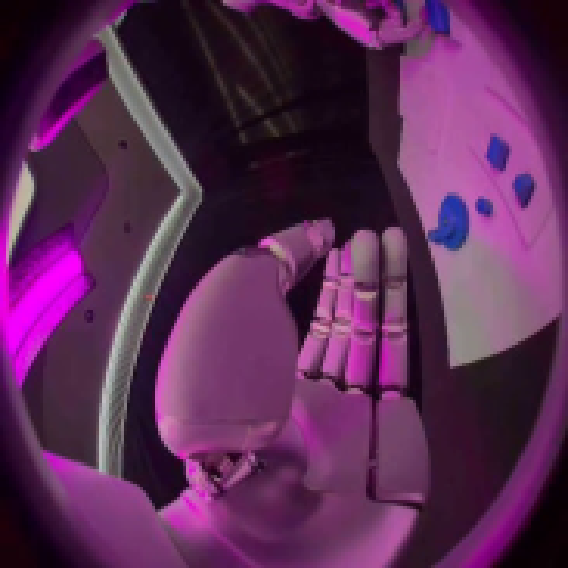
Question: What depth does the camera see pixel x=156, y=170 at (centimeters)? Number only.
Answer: 100.8

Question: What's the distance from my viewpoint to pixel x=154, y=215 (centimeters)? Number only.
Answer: 104.9

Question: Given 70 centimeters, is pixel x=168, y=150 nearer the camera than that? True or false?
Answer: false

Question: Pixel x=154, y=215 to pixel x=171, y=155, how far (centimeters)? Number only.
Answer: 45.8

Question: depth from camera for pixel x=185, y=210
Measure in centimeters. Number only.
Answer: 127.4

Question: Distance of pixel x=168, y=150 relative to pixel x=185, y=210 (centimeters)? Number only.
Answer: 47.5

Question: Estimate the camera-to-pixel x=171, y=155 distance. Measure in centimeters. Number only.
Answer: 105.5

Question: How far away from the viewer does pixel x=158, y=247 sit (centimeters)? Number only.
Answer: 105.5

